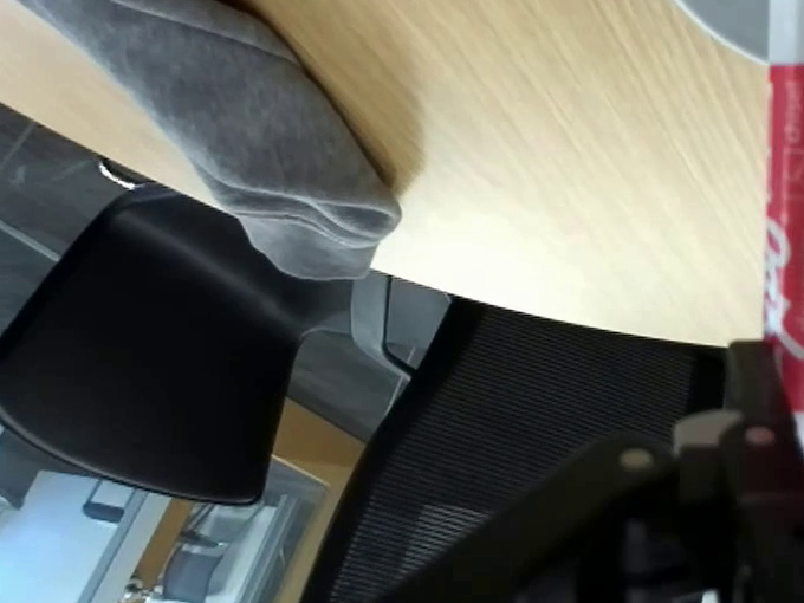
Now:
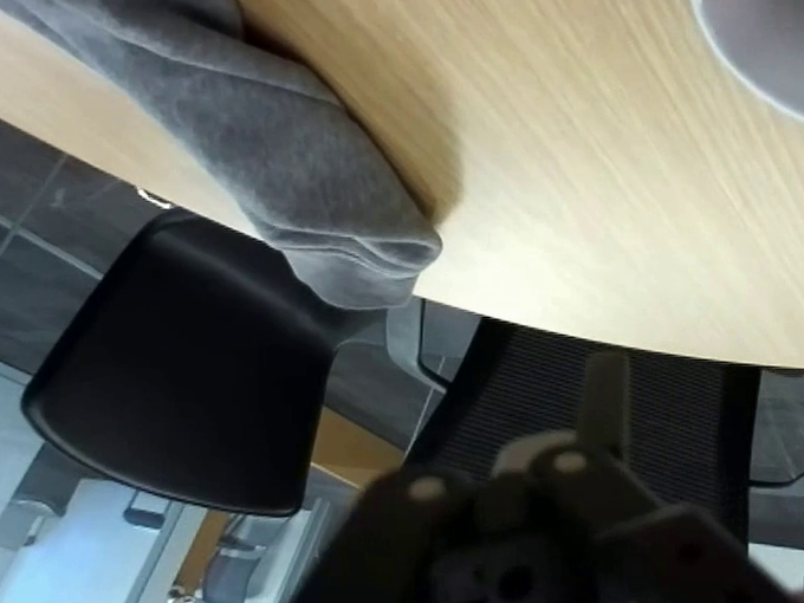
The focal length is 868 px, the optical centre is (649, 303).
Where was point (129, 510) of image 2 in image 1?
[88, 503]
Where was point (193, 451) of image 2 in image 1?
[151, 436]
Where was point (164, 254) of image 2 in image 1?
[126, 235]
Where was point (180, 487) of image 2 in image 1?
[141, 475]
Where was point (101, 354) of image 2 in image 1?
[57, 334]
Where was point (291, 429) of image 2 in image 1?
[253, 417]
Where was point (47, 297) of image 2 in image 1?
[8, 283]
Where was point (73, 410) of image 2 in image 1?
[27, 394]
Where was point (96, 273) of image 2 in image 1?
[54, 256]
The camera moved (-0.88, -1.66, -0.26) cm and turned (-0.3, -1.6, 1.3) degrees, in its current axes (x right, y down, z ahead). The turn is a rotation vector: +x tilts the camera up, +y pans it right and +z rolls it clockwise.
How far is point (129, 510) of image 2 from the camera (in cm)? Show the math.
In image 1: (88, 503)
Lens distortion: small
Without the rotation = (88, 503) rotated by (0.3, 1.6, -1.3) degrees = (127, 507)
Disparity in y = 507 - 510 = -3 px, too small to triangulate
Depth ~ 425.2 cm
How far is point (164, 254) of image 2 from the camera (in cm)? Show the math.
In image 1: (126, 235)
Lens distortion: small
Without the rotation = (126, 235) rotated by (0.3, 1.6, -1.3) degrees = (157, 243)
Disparity in y = 243 - 254 = -11 px
Pixels from centre = 243 - 303 = -60 px
Depth = (focal length * move down - pixels from centre * move ahead) / disparity = (868 * (-1.66) - (-60) * (-0.26)) / (-11) = (-1440.88 - 15.6) / (-11) = -1456.48 / (-11) = 132.4 cm
